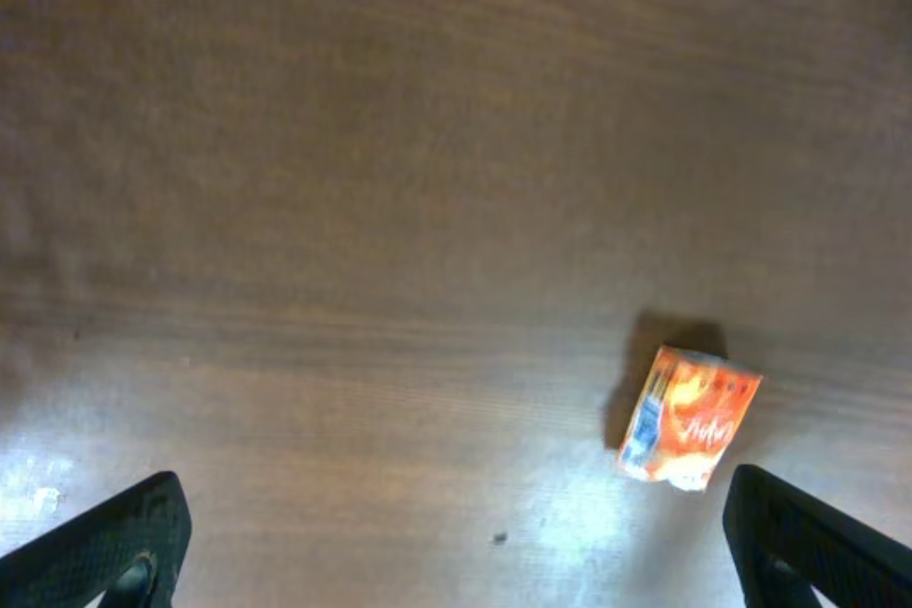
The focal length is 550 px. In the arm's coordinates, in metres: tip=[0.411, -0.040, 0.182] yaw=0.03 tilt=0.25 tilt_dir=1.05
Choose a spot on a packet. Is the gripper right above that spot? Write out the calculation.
Packet: pixel (691, 416)
Spot straight below the gripper: (410, 279)
Offset right in the picture ≈ 0.146 m
Offset up in the picture ≈ -0.070 m
Picture right, in the arm's axes = (cos(yaw), sin(yaw)) = (cos(0.03), sin(0.03)) = (1.000, 0.030)
Picture up, in the arm's axes = (-sin(yaw), cos(yaw)) = (-0.030, 1.000)
Move = offset right · picture right + offset up · picture up = 0.146 · (1.000, 0.030) + (-0.070) · (-0.030, 1.000) = (0.148, -0.066) m
Goal = tip + move = (0.411, -0.040) + (0.148, -0.066) = (0.559, -0.106) m
Length of the move = √(0.148² + (-0.066)²) = 0.162 m
Lined up (within 0.02 m)? 0.162 ≥ 0.02, so no
